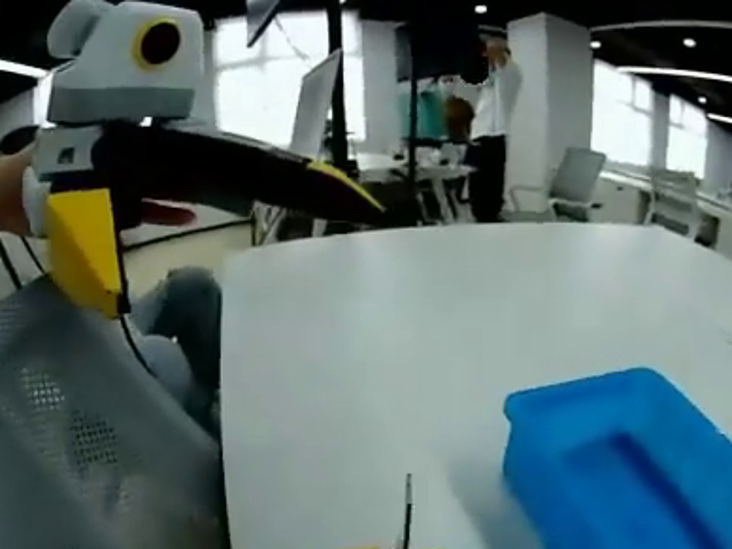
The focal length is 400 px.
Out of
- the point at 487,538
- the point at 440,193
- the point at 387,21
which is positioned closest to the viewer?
the point at 487,538

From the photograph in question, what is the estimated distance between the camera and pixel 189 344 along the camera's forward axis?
0.919 meters

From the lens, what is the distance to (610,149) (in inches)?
163.28

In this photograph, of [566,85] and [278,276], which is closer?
[278,276]

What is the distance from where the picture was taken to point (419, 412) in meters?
0.263

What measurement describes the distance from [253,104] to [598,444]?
4157 millimetres

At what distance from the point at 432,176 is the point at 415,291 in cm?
179.0

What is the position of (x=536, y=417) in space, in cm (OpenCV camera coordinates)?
(9.6, 7.8, 19.7)

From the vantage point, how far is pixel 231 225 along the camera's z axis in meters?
4.180

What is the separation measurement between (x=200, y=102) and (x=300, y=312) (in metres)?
3.982

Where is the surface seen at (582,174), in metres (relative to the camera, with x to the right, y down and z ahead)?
(1.245, -0.651, 2.074)

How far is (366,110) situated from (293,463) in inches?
166.29

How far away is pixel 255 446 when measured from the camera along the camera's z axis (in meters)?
0.234

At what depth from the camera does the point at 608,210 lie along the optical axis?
8.795ft

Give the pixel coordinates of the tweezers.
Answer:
(408, 529)

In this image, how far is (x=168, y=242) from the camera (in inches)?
154.76

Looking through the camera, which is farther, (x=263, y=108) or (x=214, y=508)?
(x=263, y=108)

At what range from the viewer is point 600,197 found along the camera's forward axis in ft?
8.971
